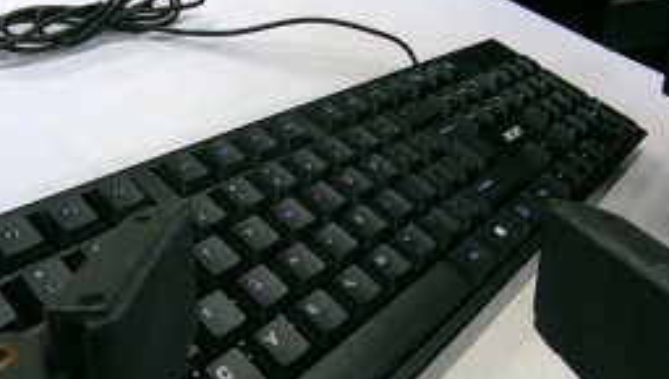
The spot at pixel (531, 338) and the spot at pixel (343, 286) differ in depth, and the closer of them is the spot at pixel (343, 286).
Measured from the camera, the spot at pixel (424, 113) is 0.303 m away.
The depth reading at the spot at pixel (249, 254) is 0.198 m.
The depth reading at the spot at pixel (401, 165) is 0.262 m.
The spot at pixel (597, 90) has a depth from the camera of 0.449 m.
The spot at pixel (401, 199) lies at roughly 0.242 m from the camera.
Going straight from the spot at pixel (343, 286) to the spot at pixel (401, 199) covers 0.059 m.
